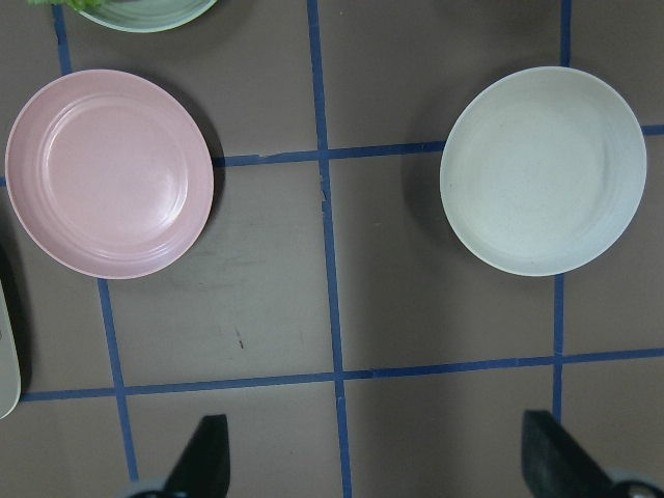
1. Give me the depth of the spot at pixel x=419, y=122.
about 48.1 centimeters
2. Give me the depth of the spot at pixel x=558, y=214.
about 49.3 centimeters
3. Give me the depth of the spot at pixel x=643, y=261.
about 51.0 centimeters
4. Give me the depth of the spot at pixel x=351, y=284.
about 51.1 centimeters
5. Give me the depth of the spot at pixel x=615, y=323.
about 52.3 centimeters
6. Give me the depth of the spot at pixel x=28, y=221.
about 47.8 centimeters
